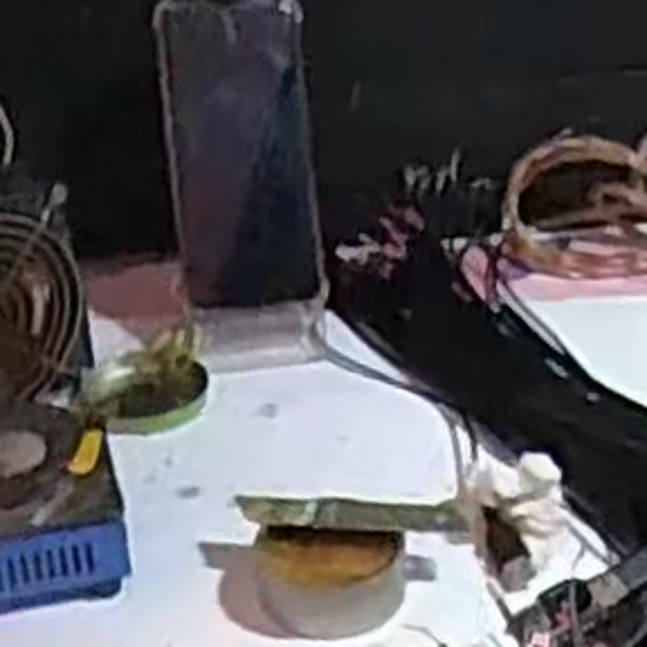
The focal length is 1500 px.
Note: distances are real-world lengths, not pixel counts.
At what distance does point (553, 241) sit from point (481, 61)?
0.11 m

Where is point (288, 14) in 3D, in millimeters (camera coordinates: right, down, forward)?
(-19, -164, 825)

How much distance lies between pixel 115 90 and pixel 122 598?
32.6 cm

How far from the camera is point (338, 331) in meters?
0.82

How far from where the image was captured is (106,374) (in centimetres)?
78.8

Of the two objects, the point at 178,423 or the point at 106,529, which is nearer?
the point at 106,529

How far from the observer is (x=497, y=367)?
0.80 meters

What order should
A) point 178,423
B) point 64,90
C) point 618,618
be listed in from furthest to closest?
1. point 64,90
2. point 178,423
3. point 618,618

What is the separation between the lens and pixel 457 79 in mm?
879

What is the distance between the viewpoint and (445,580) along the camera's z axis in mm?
647

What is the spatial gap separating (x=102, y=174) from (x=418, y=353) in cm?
21.4

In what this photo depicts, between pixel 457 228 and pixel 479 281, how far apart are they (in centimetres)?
4.8

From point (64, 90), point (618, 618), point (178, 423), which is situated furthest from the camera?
point (64, 90)

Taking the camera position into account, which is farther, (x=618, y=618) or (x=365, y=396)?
(x=365, y=396)

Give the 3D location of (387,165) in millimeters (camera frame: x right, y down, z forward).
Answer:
(37, -91, 885)

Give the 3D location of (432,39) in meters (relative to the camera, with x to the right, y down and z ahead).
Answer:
(0.061, -0.159, 0.873)

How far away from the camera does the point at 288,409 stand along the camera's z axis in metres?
0.77

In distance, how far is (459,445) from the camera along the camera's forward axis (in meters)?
0.75

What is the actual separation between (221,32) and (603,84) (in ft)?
0.74

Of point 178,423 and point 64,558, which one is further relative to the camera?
point 178,423

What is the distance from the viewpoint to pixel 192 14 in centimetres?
80.2

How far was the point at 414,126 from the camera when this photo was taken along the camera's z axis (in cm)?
88.4

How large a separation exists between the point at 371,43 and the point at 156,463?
28.4 centimetres
